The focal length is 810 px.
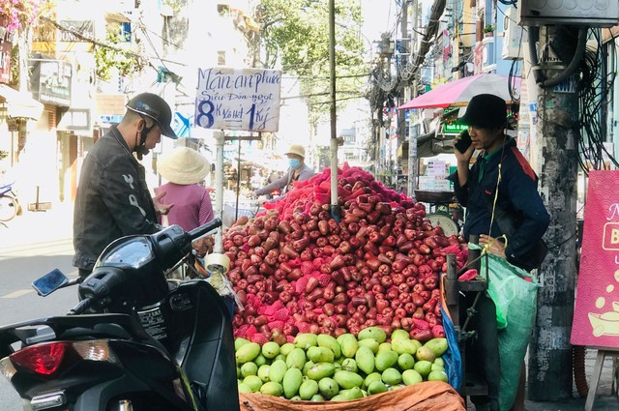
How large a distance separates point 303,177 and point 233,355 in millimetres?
8125

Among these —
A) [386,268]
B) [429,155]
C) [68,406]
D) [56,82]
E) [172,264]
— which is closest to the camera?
[68,406]

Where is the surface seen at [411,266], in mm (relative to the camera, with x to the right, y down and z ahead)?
(648, 387, 5133)

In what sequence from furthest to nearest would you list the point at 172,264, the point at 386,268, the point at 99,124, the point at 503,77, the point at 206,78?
the point at 99,124, the point at 503,77, the point at 206,78, the point at 386,268, the point at 172,264

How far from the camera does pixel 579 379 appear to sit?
235 inches

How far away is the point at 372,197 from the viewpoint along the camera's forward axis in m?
5.73

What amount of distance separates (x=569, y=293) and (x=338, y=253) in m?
1.87

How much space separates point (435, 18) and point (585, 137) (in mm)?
13451

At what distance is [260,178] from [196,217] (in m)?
43.4

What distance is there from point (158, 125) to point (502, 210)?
2308mm

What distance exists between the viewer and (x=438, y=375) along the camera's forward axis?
4.64m

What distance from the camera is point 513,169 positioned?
5.14m

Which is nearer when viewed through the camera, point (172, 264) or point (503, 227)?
point (172, 264)

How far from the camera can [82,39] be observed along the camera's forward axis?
2725 cm

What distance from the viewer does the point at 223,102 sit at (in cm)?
768

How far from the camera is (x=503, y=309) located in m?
4.97

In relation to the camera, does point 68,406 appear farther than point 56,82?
No

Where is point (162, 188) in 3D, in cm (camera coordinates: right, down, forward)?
(-141, -17, 775)

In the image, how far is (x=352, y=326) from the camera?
5.04 metres

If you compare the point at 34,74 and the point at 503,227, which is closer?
the point at 503,227

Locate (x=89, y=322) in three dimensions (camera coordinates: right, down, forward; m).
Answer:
(-0.62, 0.33, 2.29)

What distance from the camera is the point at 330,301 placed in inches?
203

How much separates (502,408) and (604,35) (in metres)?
11.2
